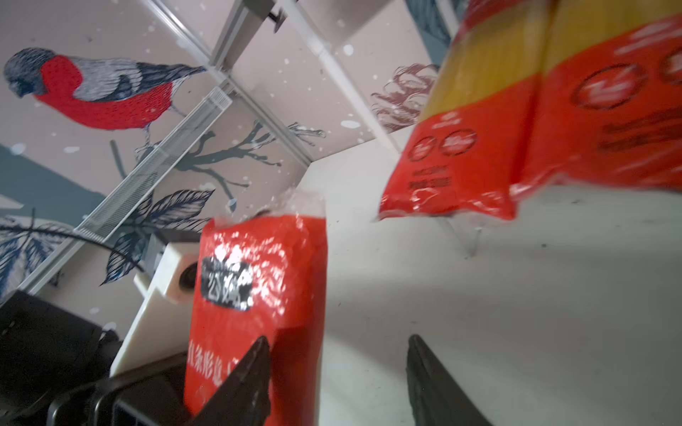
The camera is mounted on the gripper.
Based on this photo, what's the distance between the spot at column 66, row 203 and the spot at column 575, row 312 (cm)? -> 90 centimetres.
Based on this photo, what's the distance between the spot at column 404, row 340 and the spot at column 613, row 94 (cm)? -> 28 centimetres.
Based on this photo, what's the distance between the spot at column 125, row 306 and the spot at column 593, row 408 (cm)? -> 84 centimetres.
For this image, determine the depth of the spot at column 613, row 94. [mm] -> 103 millimetres.
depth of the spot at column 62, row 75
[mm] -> 548 millimetres.
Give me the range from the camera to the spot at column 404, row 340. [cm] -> 30 centimetres.
